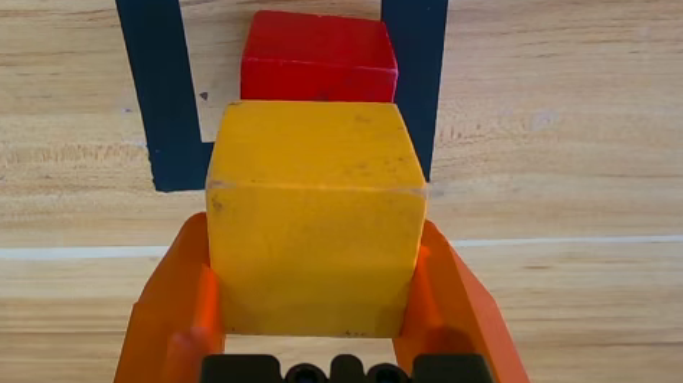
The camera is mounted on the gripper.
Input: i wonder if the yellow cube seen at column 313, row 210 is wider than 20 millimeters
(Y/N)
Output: Y
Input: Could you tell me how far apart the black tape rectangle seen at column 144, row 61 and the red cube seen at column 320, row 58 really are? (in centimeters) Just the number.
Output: 7.0
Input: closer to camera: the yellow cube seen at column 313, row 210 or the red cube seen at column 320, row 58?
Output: yellow cube
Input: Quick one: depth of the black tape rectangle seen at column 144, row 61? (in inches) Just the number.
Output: 7.3
